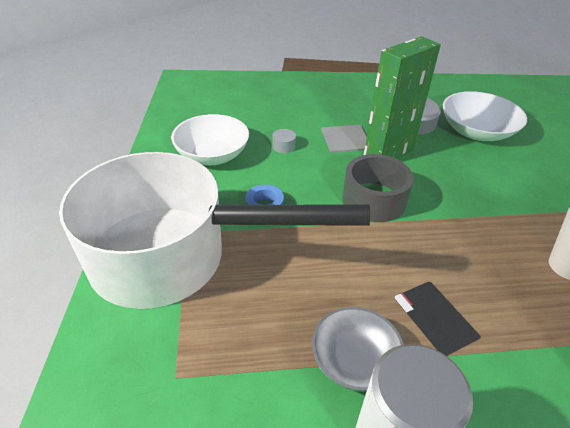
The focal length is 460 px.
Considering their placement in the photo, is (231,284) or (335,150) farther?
(335,150)

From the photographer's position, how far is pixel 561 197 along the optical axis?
26.36 inches

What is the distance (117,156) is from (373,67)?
125.6 cm

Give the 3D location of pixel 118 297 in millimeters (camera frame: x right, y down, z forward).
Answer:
(-183, 92, 502)

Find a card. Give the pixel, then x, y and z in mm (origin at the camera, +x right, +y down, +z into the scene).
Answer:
(437,318), at (170, 117, 510)

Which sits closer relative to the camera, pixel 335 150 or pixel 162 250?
pixel 162 250

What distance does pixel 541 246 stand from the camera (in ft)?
1.955

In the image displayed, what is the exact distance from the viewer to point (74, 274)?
165.2 cm

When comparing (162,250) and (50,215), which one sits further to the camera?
(50,215)

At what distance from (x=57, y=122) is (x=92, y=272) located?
2.205 m

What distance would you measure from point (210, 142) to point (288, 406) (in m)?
0.451

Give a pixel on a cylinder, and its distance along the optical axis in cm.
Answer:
[283, 140], 72.4 cm

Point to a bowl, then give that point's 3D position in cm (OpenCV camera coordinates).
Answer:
(483,115), at (35.7, -17.6, 82.0)

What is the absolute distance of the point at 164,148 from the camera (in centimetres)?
73.8

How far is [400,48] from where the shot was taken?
2.015 feet

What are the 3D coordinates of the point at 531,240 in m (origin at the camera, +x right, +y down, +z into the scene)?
(0.326, 0.034, 0.604)

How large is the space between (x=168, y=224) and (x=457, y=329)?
377 mm

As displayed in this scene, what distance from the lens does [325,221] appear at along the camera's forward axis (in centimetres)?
46.6

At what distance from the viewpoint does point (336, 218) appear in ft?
1.514

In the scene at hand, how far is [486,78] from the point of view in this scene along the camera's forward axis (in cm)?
94.4
